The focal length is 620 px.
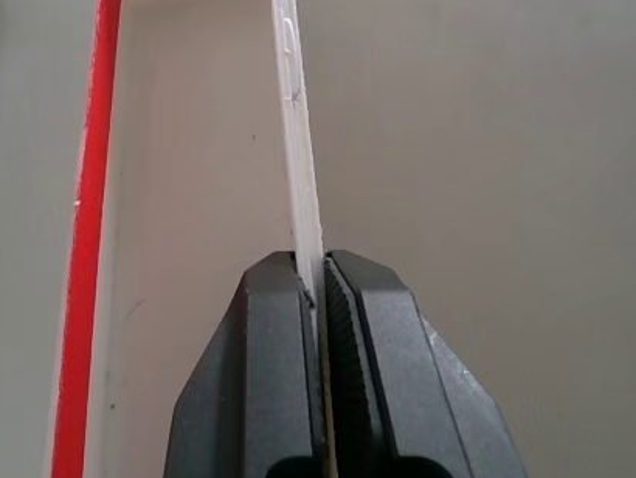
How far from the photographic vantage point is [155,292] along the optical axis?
112mm

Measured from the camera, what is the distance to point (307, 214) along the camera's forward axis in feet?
0.320

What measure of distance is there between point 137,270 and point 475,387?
0.069 metres

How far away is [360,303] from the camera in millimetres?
76

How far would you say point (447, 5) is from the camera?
16.6 centimetres

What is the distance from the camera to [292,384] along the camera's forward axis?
0.203 feet

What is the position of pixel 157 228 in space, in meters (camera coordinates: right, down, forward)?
(-0.031, -0.002, 0.118)

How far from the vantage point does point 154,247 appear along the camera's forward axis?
0.382 ft

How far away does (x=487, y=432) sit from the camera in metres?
0.065

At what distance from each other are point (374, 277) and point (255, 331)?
25 millimetres

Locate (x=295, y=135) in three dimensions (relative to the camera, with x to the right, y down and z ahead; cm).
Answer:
(-0.4, -1.8, 10.7)

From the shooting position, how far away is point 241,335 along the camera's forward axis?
6.8 cm

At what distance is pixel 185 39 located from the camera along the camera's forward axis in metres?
0.143

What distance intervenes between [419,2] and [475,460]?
13.6 cm

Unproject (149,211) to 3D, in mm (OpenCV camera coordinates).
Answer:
(-33, -5, 120)

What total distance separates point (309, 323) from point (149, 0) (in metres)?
0.111
